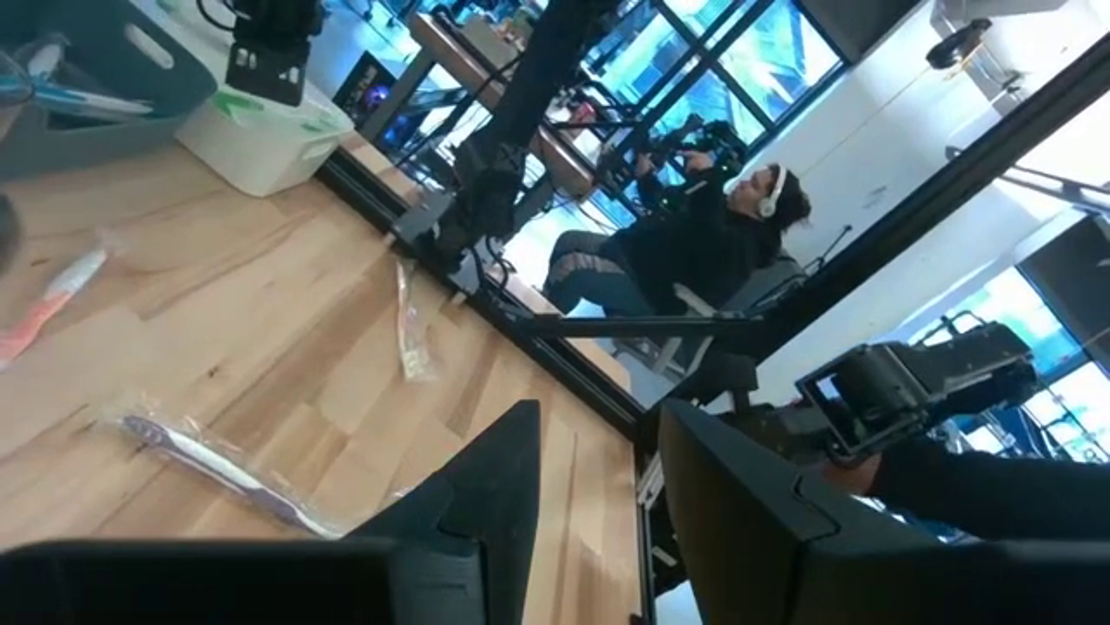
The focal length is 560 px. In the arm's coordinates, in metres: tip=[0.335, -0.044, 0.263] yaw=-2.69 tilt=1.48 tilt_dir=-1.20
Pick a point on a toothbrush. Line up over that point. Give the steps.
Toothbrush: pixel (156, 434)
Spot straight below the gripper: below the image
Offset right in the image ≈ -0.090 m
Offset up in the image ≈ 0.170 m
Image right, in the arm's axes = (cos(yaw), sin(yaw)) = (cos(-2.69), sin(-2.69)) = (-0.900, -0.436)
Image up, in the arm's axes = (-sin(yaw), cos(yaw)) = (0.436, -0.900)
Move = offset right × image right + offset up × image up = -0.090 × (-0.900, -0.436) + 0.170 × (0.436, -0.900) = (0.155, -0.114) m
Goal = tip + move = (0.335, -0.044) + (0.155, -0.114) = (0.490, -0.158) m
Distance to move = √(0.155² + (-0.114)²) = 0.192 m
Already lined up (within 0.02 m)? 0.192 ≥ 0.02, so no
